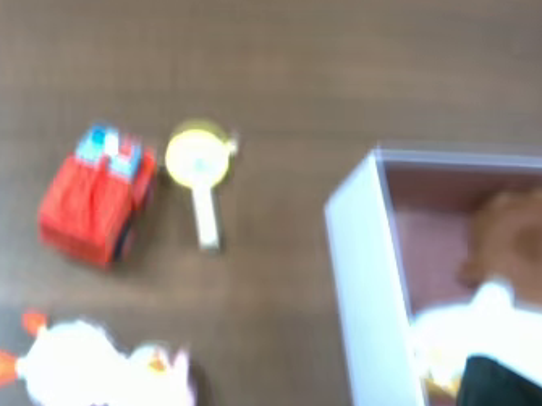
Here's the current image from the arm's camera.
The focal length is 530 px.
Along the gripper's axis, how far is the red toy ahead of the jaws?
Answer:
23.1 cm
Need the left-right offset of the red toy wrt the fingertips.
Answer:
Left by 7.1 cm
